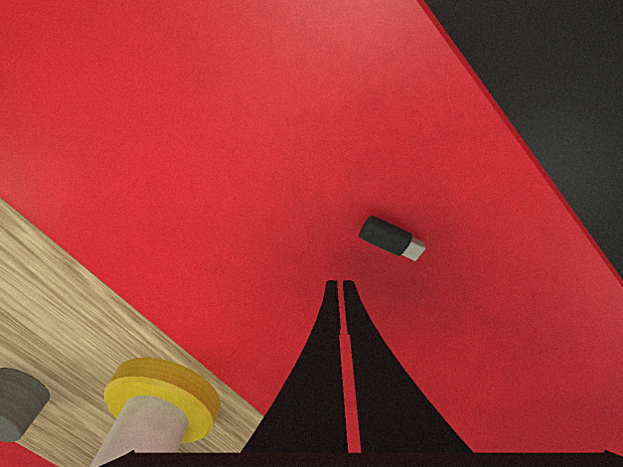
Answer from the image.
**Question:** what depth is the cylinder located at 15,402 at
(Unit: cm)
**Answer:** 33.2 cm

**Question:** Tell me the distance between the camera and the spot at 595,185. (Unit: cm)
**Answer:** 85.1 cm

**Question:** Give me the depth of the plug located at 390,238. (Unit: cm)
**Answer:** 20.1 cm

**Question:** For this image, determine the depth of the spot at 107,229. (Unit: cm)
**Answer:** 23.9 cm

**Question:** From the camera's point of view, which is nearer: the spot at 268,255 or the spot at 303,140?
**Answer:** The spot at 303,140

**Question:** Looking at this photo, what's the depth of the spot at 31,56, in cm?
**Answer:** 18.4 cm

